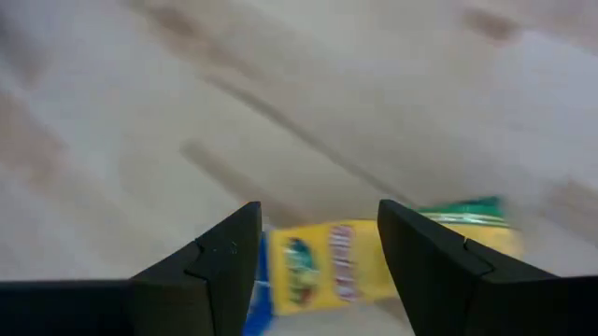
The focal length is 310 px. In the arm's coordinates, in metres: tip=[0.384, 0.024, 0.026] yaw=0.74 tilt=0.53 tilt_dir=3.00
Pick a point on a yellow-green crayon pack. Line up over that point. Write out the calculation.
Yellow-green crayon pack: pixel (327, 262)
Where the gripper would land: (348, 208)
Offset right in the picture ~ -0.005 m
Offset up in the picture ~ -0.020 m
Picture right, in the arm's axes = (cos(yaw), sin(yaw)) = (cos(0.74), sin(0.74)) = (0.738, 0.674)
Picture up, in the arm's axes = (-sin(yaw), cos(yaw)) = (-0.674, 0.738)
Move = offset right * picture right + offset up * picture up = -0.005 * (0.738, 0.674) + (-0.020) * (-0.674, 0.738) = (0.010, -0.018) m
New position = tip + move = (0.384, 0.024) + (0.010, -0.018) = (0.394, 0.006) m
Distance to move = sqrt(0.010**2 + (-0.018)**2) = 0.021 m
Lined up already (within 0.02 m)? 0.021 >= 0.02, so no
